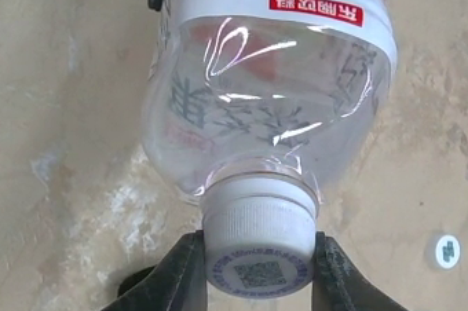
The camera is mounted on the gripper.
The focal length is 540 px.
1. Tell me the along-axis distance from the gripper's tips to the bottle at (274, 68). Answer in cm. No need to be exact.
3
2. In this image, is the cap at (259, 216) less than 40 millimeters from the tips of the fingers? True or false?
True.
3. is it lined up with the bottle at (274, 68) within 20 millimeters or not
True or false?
False.
